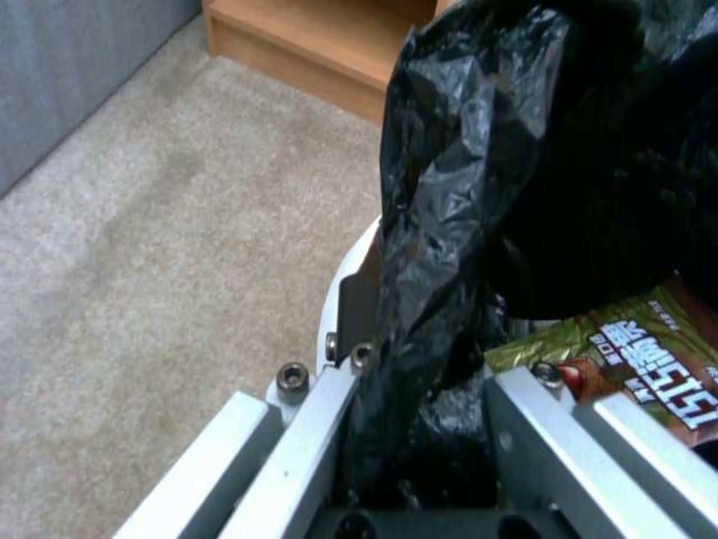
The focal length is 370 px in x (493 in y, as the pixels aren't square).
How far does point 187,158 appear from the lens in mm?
529

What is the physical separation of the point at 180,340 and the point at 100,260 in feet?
0.435

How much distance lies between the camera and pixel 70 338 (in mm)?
380

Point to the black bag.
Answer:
[464,186]

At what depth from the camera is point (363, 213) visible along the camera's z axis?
1.718ft

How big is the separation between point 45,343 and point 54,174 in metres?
0.200

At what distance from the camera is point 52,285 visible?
40.5cm

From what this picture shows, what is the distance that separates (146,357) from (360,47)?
47.2 cm

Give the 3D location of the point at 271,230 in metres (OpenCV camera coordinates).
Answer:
(-0.115, -0.038, 0.486)

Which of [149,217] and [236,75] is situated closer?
[149,217]

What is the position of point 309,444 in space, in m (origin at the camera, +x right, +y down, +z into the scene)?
(-0.010, 0.027, 0.075)

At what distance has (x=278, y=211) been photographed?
505mm

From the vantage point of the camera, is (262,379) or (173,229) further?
(173,229)

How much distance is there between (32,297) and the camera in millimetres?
395

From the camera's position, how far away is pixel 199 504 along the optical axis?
0.064m

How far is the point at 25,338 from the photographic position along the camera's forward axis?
373 mm

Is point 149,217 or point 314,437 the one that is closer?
point 314,437

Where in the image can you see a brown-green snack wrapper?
[650, 359]

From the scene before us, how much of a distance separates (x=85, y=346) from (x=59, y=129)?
264 mm
